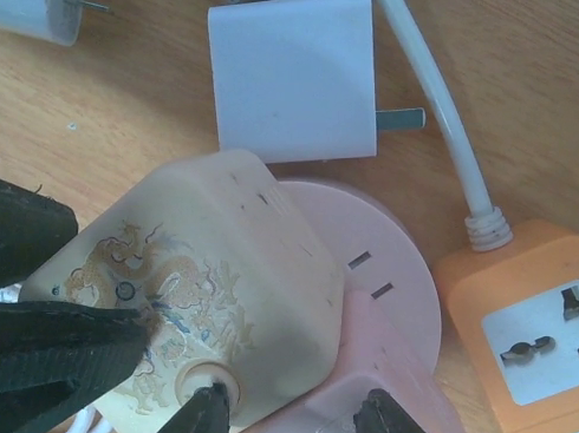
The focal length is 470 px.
Seen from the wrist camera, is moving the orange power strip at [554, 372] toward the pink power strip at [395, 312] a move to the right or to the left?
A: left
B: right
A
The orange power strip at [554, 372] doesn't move. Which way, right or left, does the white charger cube at [292, 76] need to travel in the image to reach it?
A: left
B: right
B
Vertically in the image, from the pink power strip at [395, 312] to the white charger cube at [292, 76]: up or down?
A: down
B: up
B
To get the white charger cube at [292, 76] onto the orange power strip at [554, 372], is the required image direction down or up?
A: up
B: down
B
